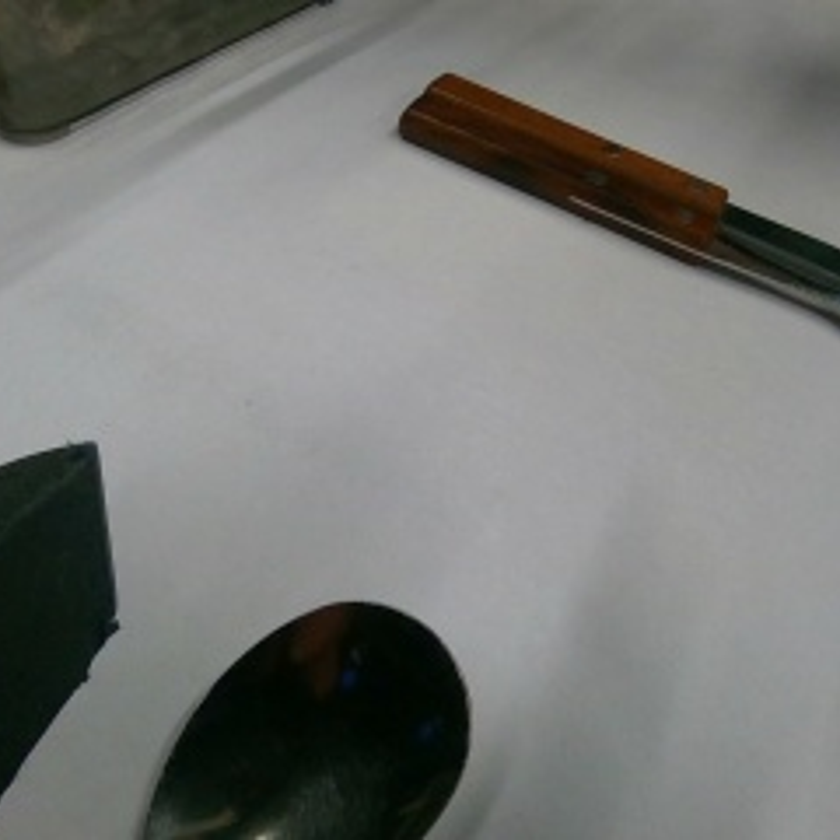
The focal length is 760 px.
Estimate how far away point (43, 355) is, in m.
0.162
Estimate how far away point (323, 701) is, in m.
0.110
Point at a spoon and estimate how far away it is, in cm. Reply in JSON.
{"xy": [309, 736], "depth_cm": 10.8}
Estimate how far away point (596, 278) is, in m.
0.205
